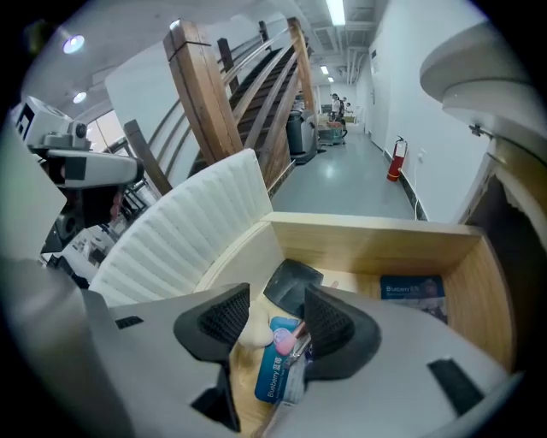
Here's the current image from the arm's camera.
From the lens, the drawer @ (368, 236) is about 11 cm away.
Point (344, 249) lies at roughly 13 cm from the camera.
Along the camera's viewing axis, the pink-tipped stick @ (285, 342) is 12 cm out.
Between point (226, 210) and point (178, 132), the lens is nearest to point (226, 210).
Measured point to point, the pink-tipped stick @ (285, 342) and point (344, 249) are 13 cm apart.
